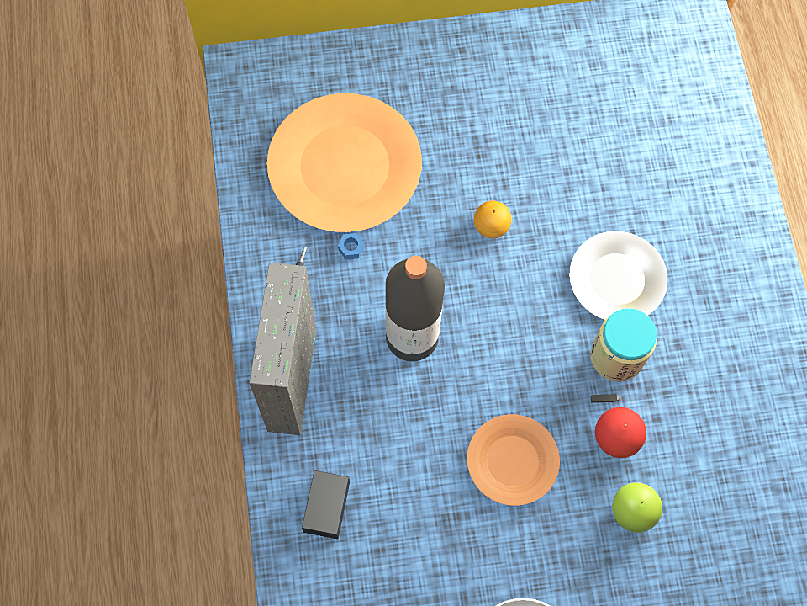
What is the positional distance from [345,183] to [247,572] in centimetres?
106.2

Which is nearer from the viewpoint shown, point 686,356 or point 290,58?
point 686,356

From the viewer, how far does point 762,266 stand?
81.04 inches

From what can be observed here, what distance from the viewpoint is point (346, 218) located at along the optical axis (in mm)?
2068

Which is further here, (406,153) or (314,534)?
(406,153)

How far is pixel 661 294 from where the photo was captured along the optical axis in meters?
2.022

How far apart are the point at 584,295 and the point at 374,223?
37.4 cm

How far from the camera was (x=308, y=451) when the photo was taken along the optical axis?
1938 millimetres

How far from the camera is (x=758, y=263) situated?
2060 mm

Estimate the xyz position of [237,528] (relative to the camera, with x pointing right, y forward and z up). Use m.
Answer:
(-0.379, 2.766, -0.514)

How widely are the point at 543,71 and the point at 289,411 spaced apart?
0.810 meters

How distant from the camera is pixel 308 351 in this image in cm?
191.6

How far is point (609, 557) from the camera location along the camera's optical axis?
1885mm

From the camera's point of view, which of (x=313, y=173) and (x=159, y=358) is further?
(x=159, y=358)

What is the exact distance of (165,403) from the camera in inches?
112.86

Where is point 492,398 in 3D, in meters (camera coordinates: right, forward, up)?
(0.144, 1.972, -0.155)

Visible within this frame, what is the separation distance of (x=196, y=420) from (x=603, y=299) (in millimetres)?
1199
